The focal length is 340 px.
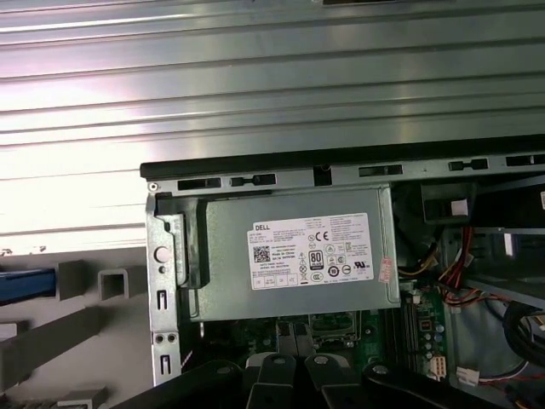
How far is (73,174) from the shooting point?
38.1 cm

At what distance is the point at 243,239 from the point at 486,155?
6.28 inches

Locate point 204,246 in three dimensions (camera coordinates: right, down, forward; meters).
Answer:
(-0.043, 0.024, 0.212)

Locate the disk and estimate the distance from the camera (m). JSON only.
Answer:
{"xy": [25, 285], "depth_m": 0.291}

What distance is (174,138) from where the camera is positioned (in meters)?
0.38

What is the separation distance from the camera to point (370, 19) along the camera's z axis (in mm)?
385

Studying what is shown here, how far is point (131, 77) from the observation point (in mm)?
386

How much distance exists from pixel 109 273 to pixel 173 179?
176mm

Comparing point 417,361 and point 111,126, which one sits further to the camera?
point 111,126

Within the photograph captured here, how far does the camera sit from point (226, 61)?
0.39 m

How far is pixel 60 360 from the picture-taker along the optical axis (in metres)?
0.36

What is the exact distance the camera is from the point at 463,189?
0.22 m

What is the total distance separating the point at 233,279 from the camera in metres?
0.21

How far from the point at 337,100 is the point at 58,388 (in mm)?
440

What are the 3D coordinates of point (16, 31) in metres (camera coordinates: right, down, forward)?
(-0.300, -0.208, 0.391)

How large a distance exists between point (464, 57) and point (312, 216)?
0.31 metres

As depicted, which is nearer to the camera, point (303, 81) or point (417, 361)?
point (417, 361)

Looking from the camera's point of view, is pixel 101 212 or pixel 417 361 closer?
pixel 417 361
